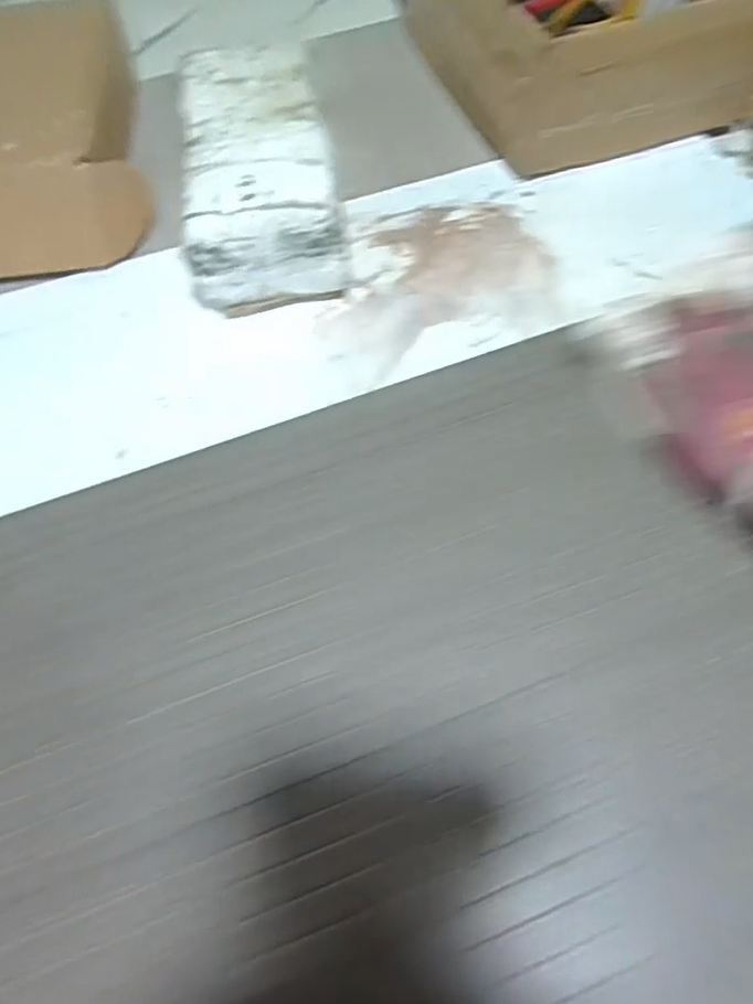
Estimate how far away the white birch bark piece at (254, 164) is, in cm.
54.8
